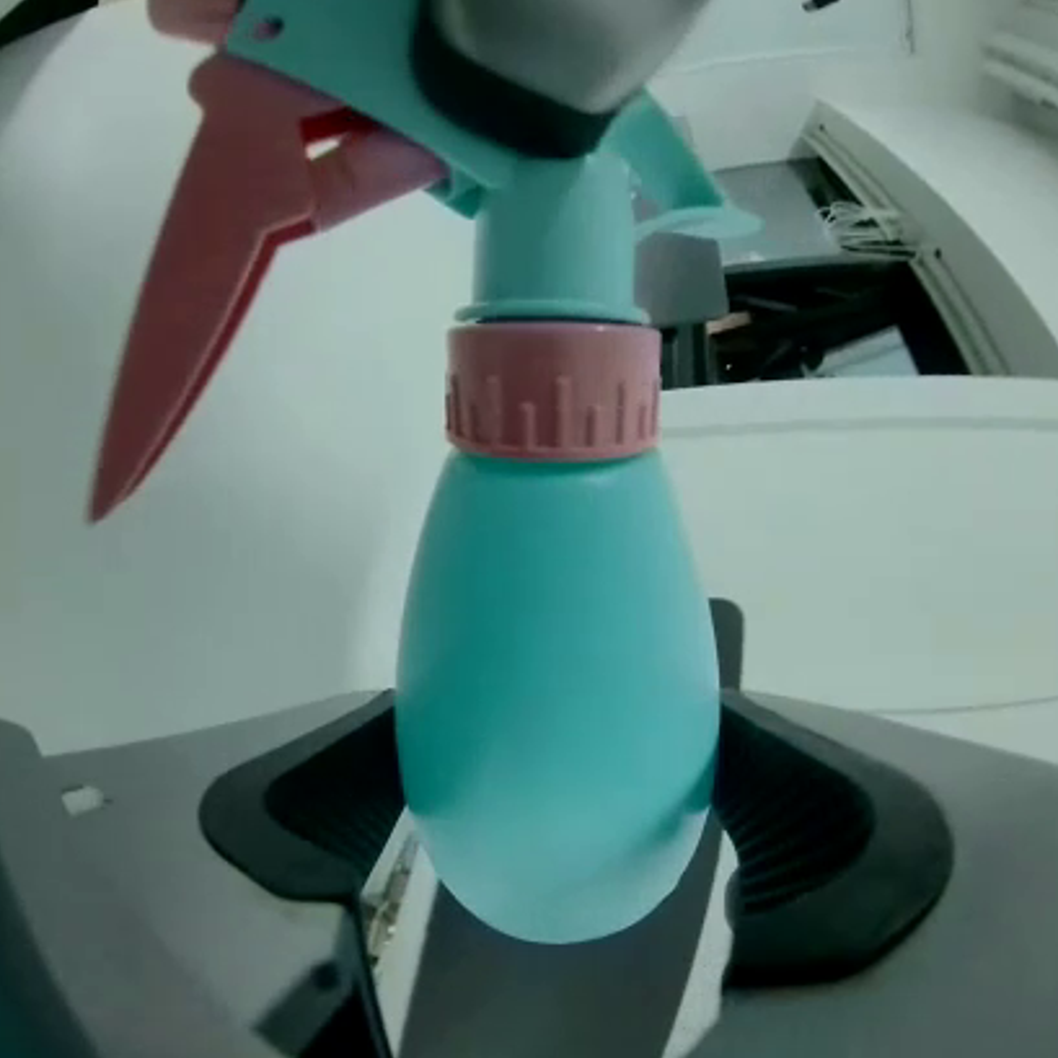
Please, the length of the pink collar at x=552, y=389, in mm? 38 millimetres.
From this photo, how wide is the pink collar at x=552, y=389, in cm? 2.2 centimetres.
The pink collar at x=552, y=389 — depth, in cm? 6.0 centimetres.
